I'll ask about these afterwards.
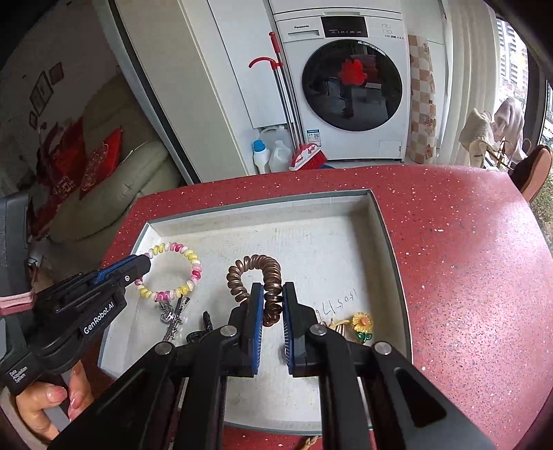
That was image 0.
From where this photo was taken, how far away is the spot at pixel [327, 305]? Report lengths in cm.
17.2 cm.
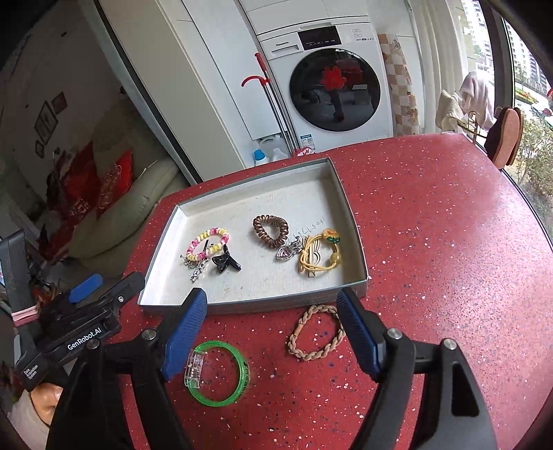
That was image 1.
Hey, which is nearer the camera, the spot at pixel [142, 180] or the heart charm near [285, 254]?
I'd say the heart charm near [285, 254].
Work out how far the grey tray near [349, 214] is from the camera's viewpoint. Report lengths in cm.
The camera is 22.4 cm from the grey tray near [349, 214].
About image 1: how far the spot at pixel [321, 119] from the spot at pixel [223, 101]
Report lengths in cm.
Roughly 53.6 cm.
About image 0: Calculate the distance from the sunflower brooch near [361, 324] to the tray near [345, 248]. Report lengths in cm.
Straight line: 8.0 cm.
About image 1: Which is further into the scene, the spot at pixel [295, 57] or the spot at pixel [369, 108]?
The spot at pixel [369, 108], I'd say.
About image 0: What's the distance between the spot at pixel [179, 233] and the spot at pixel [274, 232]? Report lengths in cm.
About 13.6 cm.
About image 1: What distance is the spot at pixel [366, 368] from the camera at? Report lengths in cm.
It's about 6.5 cm away.
